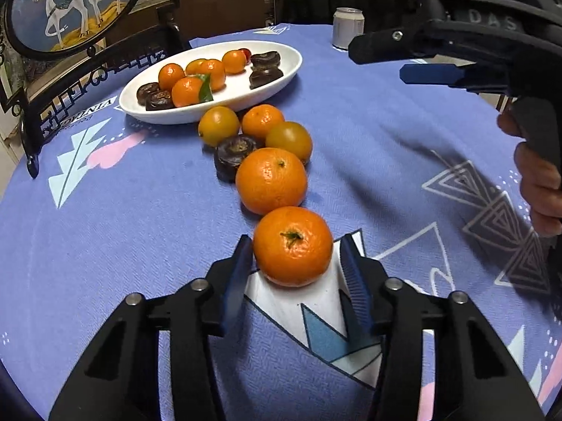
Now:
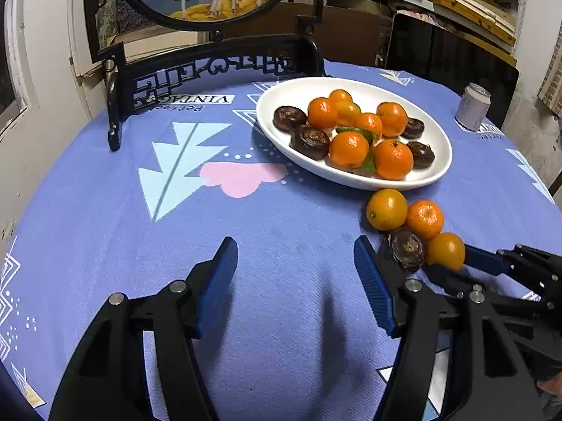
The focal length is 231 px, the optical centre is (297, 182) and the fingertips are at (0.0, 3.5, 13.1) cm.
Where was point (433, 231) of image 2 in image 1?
[266, 128]
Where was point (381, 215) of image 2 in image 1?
[208, 131]
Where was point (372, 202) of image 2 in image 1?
[200, 124]
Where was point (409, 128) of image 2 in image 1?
[262, 60]
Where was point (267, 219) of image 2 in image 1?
[127, 173]
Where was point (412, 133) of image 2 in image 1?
[267, 63]
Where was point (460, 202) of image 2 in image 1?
[326, 104]
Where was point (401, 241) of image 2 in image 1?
[228, 146]
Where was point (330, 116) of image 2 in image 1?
[175, 75]
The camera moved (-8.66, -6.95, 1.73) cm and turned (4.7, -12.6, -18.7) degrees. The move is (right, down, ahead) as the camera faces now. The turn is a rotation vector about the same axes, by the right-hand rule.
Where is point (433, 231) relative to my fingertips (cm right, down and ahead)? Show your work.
Match in image 1: (266, 128)
Lens distortion: too large to triangulate
Depth ≈ 17.1 cm
Right of the camera ≈ 11.7 cm
Down from the camera ≈ 4.3 cm
From the fingertips = (right, down, depth) − fingertips = (11.7, 4.3, 17.1) − (0.0, 3.5, 13.1) = (11.7, 0.8, 4.0) cm
Between the fingers? no
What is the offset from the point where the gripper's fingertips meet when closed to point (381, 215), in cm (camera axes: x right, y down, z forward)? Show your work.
Match in image 1: (208, 131)
Lens distortion: too large to triangulate
Depth ≈ 17.4 cm
Right of the camera ≈ 6.7 cm
Down from the camera ≈ 2.7 cm
From the fingertips = (right, down, depth) − fingertips = (6.7, 2.7, 17.4) − (0.0, 3.5, 13.1) = (6.7, -0.8, 4.3) cm
Between the fingers? no
